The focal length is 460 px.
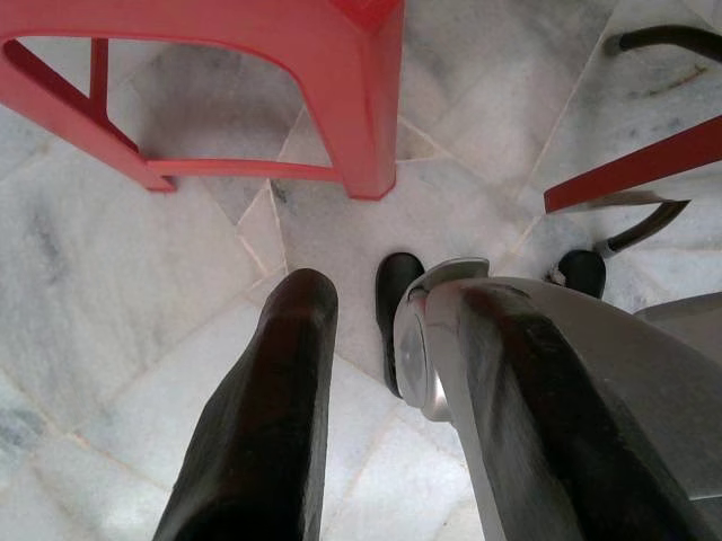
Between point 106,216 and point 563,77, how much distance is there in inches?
25.50

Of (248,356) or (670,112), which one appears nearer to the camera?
(248,356)

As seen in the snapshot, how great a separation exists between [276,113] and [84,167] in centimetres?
26.8

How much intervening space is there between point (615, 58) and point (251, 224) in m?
0.545

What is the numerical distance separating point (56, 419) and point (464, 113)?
2.307ft

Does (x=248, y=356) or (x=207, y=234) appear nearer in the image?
(x=248, y=356)

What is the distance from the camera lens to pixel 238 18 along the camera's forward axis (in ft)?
0.640

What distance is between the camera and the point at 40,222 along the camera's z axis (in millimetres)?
620

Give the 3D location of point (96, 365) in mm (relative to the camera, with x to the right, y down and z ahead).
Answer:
(-370, 132, 635)

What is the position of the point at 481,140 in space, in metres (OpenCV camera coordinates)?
(0.160, -0.178, 0.625)

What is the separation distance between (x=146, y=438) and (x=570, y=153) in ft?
2.328

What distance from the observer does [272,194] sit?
2.044ft

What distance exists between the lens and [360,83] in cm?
25.9

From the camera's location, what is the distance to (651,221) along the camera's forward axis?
544 mm

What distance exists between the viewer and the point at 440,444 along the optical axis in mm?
641

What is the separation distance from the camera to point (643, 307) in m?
0.645

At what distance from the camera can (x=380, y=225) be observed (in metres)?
0.630

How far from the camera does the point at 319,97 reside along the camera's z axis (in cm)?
27.5

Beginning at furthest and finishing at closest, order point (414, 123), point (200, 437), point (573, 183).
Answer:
point (414, 123) > point (573, 183) > point (200, 437)

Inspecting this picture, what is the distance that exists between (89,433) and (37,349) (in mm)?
136

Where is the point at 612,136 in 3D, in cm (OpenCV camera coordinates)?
(34.2, -18.4, 62.8)

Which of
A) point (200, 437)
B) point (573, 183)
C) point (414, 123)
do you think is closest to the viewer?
point (200, 437)

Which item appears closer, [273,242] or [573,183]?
[573,183]
